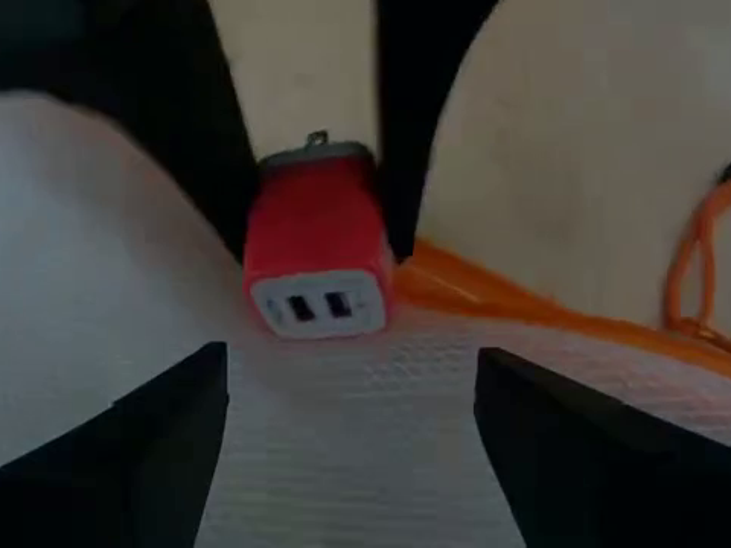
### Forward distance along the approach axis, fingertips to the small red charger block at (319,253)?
0.009 meters

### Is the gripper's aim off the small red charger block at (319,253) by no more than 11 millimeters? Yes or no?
No

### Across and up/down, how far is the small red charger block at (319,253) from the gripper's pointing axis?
Left by 0.005 meters and up by 0.023 meters

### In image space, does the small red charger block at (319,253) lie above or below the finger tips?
Above

